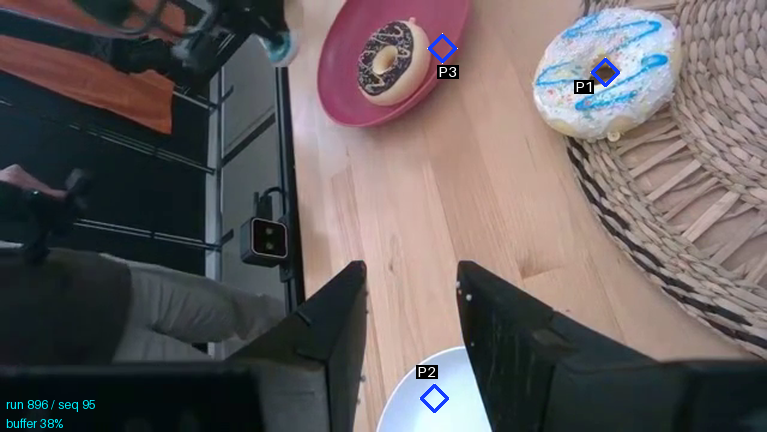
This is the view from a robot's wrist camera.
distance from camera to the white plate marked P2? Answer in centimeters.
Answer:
Approx. 28.9cm.
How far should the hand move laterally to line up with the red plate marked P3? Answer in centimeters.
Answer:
Right 4.5cm.
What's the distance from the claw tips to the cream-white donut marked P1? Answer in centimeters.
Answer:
Approx. 22.0cm.
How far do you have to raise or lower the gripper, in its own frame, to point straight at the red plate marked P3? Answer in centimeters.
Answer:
Up 7.4cm.
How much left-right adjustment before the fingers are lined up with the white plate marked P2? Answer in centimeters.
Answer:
Right 2.8cm.
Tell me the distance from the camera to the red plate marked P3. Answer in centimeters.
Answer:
Approx. 36.0cm.
